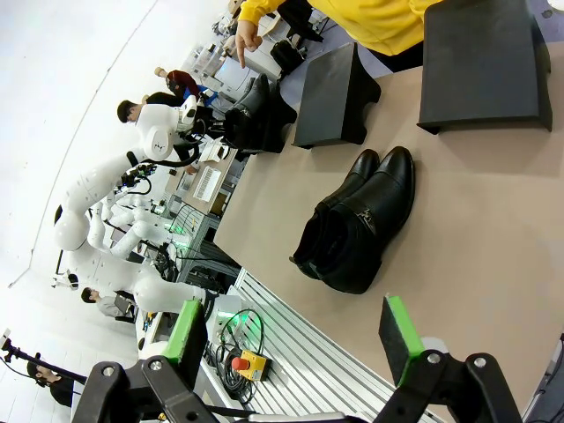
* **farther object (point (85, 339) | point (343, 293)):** Point (85, 339).
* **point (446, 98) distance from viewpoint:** 42.3 centimetres.
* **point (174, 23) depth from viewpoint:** 415.1 centimetres.
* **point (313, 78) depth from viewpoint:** 79.1 centimetres.
